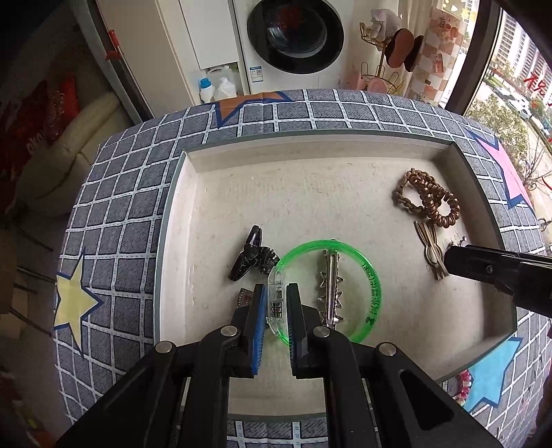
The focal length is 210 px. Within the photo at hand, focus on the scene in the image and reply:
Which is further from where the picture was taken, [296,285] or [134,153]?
[134,153]

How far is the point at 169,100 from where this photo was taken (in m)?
0.761

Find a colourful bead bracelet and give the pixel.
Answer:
(462, 384)

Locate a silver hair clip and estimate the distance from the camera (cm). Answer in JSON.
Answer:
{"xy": [331, 286], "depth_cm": 13.8}

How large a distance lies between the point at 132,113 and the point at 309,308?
1.246m

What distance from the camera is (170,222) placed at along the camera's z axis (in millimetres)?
150

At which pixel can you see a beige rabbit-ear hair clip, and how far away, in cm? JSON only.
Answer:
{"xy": [430, 247], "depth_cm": 14.7}

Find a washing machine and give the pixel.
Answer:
(296, 38)

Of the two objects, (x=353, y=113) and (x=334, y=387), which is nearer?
(x=334, y=387)

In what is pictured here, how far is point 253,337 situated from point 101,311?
187 mm

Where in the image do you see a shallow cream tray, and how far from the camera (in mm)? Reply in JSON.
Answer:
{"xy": [311, 144], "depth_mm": 179}

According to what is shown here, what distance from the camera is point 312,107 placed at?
0.229 metres

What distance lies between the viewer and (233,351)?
7.2cm

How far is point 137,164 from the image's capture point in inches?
8.76

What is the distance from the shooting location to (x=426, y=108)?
230 millimetres

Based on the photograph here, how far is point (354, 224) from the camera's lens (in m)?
0.163

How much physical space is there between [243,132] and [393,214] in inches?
7.10

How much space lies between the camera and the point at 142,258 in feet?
0.558

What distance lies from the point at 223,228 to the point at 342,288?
0.343 ft

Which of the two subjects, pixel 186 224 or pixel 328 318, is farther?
pixel 186 224

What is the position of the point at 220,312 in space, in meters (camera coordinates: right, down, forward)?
(-0.042, 0.056, 0.145)

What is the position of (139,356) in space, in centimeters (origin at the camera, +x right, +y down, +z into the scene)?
(-12.0, 10.5, 13.4)

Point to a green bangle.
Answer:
(374, 292)
